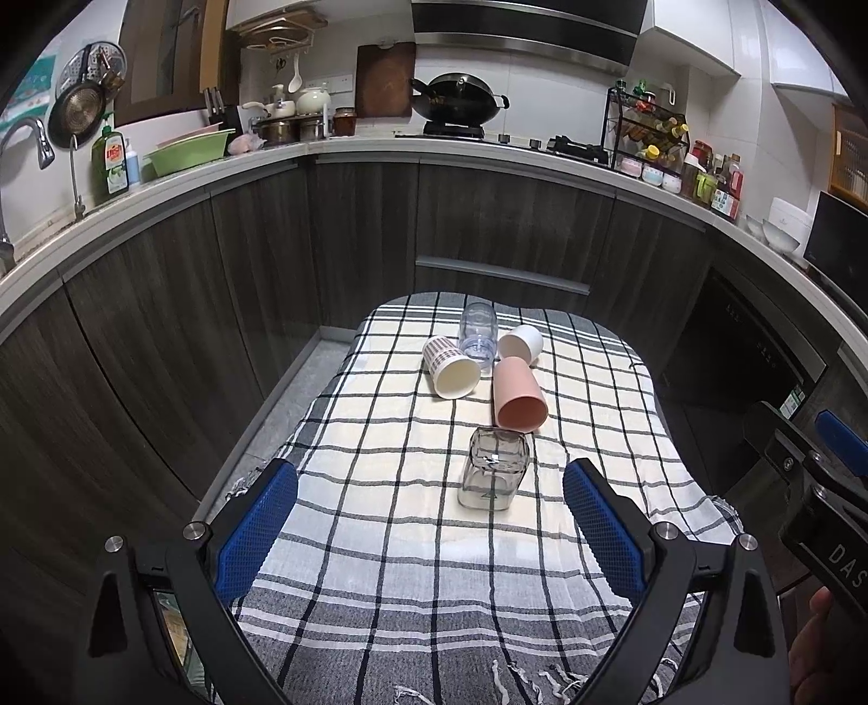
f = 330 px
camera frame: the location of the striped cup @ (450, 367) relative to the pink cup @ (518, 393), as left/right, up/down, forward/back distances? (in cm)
Left: 8.7 centimetres; up: 3.5 centimetres; forward: 5.0 centimetres.
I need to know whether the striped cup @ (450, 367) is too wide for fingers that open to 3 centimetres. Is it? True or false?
True.
